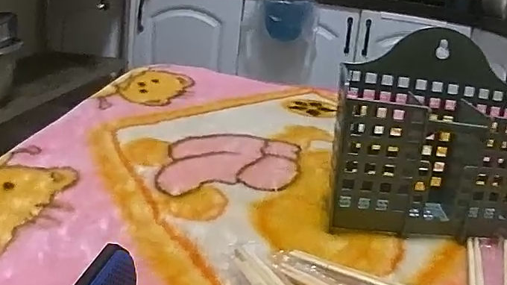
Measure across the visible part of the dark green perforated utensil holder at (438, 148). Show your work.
Actual size ≈ 17.4 cm
Edges: (438, 236), (455, 31)
Size in the image = √((455 − 438)² + (236 − 31)²) = 206 px
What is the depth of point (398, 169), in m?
0.34
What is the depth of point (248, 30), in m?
1.57
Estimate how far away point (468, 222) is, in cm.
35.1
